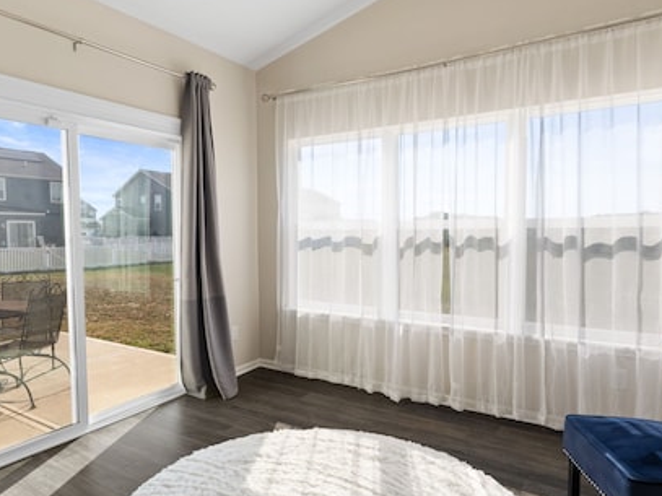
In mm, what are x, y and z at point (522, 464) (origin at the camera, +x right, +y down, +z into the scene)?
(1043, 1178, 2583)

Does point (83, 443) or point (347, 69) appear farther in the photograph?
point (347, 69)

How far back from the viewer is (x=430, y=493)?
2.24 metres

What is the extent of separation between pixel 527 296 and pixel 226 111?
9.06 ft

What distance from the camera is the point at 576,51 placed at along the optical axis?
268cm

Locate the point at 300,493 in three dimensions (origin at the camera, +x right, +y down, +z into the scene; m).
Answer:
(-0.16, 1.18, 2.17)

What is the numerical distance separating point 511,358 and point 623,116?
65.7 inches

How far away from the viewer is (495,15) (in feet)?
9.53

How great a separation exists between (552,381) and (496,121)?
5.72 feet

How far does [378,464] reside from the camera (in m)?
2.49

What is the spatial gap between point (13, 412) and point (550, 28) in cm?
407

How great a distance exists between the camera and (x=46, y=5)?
2.26 m

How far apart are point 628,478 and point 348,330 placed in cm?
214

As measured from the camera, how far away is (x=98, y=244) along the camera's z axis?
2.74 m

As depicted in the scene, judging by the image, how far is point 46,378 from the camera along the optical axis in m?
2.57

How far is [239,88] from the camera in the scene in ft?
12.2

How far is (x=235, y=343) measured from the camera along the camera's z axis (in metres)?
3.84

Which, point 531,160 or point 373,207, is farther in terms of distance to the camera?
point 373,207

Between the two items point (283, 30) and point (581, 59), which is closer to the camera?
point (581, 59)

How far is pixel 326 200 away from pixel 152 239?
1.44 metres

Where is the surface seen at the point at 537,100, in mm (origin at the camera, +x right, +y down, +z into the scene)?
(1317, -969, 2789)
